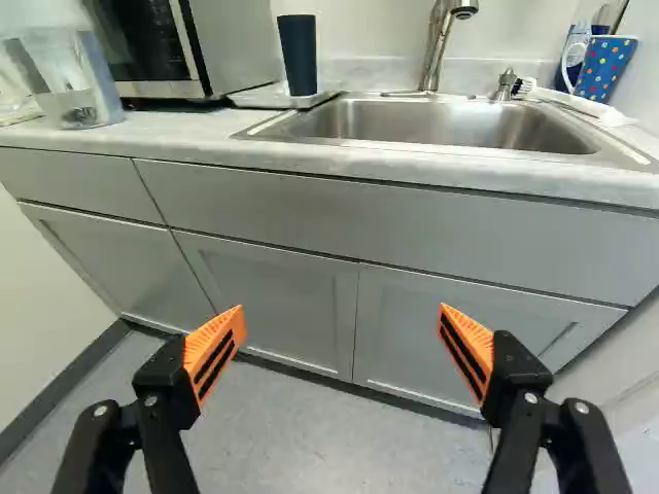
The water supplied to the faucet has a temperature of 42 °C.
Question: How far back from the lens is the counter @ (x=175, y=139) in centimeters?
Answer: About 41 centimeters.

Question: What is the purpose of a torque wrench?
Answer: A torque wrench is used to tighten fasteners to a specified torque.

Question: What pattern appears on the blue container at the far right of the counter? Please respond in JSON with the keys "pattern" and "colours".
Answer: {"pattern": "polka dots", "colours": "multicoloured dots on a blue background"}

Question: camera to the single-basin sink @ (x=443, y=124) distance pls
Answer in centimeters.
Answer: About 66 centimeters.

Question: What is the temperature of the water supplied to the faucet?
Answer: The water supplied to the faucet has a temperature of 42 °C.

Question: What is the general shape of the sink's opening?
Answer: Rectangular with rounded corners

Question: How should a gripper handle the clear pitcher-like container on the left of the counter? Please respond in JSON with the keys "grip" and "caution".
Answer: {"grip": "hold it gently but securely and keep it upright", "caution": "avoid squeezing hard or tilting it, as it may crack or spill"}

